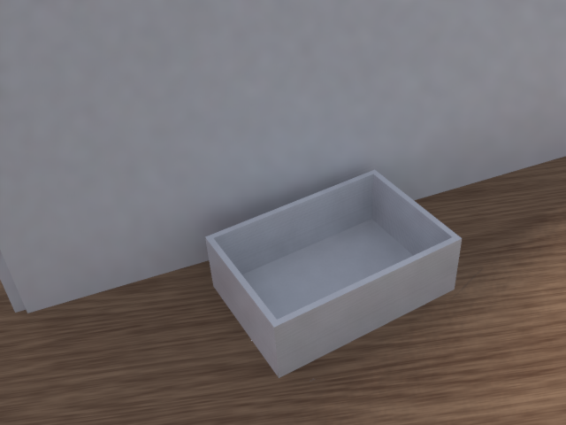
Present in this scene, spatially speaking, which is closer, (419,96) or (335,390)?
(335,390)

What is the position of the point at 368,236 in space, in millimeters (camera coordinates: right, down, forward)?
(53, 15, 403)

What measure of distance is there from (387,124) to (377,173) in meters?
0.03

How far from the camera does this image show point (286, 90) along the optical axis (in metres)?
0.35

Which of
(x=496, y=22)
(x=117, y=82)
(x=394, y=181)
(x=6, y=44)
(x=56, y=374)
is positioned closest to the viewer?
(x=6, y=44)

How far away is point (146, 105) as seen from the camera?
32.6 cm

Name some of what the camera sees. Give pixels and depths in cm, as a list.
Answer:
- tray [330, 260]: 38.8 cm

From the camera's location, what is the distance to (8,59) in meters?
0.29

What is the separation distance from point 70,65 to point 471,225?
255mm

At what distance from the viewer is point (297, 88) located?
352 mm

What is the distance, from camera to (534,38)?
392 mm

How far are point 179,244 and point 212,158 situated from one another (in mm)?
59

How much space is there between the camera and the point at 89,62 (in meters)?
0.30

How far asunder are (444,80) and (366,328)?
0.504 feet

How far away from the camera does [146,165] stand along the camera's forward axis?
345 mm

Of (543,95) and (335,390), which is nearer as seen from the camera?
(335,390)

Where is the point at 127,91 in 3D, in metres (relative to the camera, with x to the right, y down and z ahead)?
(-0.076, -0.059, 0.318)

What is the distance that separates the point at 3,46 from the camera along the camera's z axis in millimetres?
285
